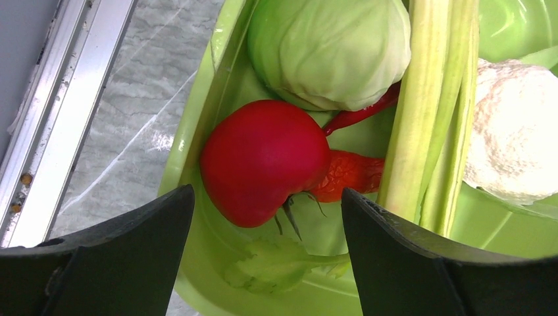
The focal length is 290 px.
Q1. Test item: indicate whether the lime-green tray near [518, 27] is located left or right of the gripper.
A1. Right

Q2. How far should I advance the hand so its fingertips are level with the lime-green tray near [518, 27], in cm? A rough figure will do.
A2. About 19 centimetres

